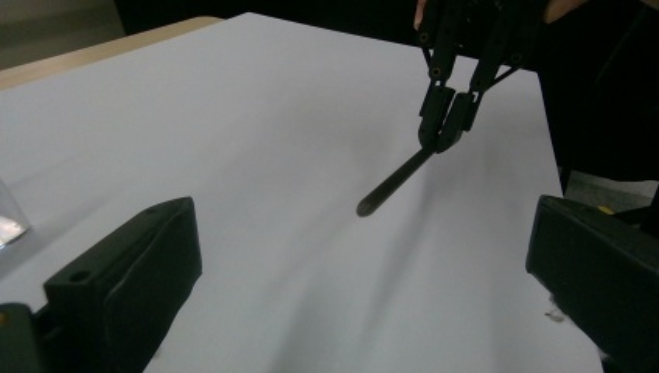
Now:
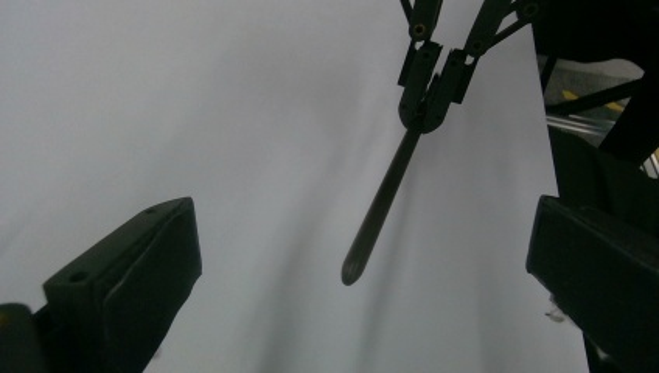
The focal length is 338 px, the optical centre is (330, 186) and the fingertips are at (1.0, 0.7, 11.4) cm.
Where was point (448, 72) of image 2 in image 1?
[457, 103]
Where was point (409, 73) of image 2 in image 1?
[427, 105]
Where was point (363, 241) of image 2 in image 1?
[379, 194]
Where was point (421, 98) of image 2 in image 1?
[436, 124]
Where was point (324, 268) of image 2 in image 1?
[336, 272]
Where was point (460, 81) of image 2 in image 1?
[467, 112]
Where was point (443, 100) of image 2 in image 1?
[454, 125]
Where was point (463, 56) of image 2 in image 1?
[470, 93]
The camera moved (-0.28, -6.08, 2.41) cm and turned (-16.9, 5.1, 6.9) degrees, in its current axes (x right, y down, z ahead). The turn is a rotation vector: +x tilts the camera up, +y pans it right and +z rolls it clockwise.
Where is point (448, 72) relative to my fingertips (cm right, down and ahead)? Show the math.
In image 1: (457, 103)
Lens distortion: small
Corrected for the turn = (457, 103) rotated by (16.9, -5.1, -6.9) degrees = (420, -25)
Parallax in y = -25 − 72 = -97 px
Pixels from centre = -25 − 186 = -211 px
Depth = (focal length × move down − pixels from centre × move ahead) ÷ parallax = (338 × (-6.08) − (-211) × 2.41) ÷ (-97) = (-2055.04 − (-508.51)) ÷ (-97) = -1546.53 ÷ (-97) = 15.9 cm
Right of the camera = (x − centre x) × depth ÷ focal length = (448 − 330) × 15.9 ÷ 338 = 5.6 cm
Down from the camera = (y − centre y) × depth ÷ focal length = (72 − 186) × 15.9 ÷ 338 = -5.4 cm
Offset = (right, down, depth) − fingertips = (5.6, -5.4, 15.9) − (1.0, 0.7, 11.4) = (4.6, -6.1, 4.5) cm
Between the fingers? no
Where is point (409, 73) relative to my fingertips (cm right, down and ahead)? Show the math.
In image 1: (427, 105)
Lens distortion: small
Corrected for the turn = (427, 105) rotated by (16.9, -5.1, -6.9) degrees = (388, -20)
Parallax in y = -20 − 73 = -93 px
Pixels from centre = -20 − 186 = -206 px
Depth = (focal length × move down − pixels from centre × move ahead) ÷ parallax = (338 × (-6.08) − (-206) × 2.41) ÷ (-93) = (-2055.04 − (-496.46)) ÷ (-93) = -1558.58 ÷ (-93) = 16.8 cm
Right of the camera = (x − centre x) × depth ÷ focal length = (409 − 330) × 16.8 ÷ 338 = 3.9 cm
Down from the camera = (y − centre y) × depth ÷ focal length = (73 − 186) × 16.8 ÷ 338 = -5.6 cm
Offset = (right, down, depth) − fingertips = (3.9, -5.6, 16.8) − (1.0, 0.7, 11.4) = (2.9, -6.3, 5.4) cm
Between the fingers? no
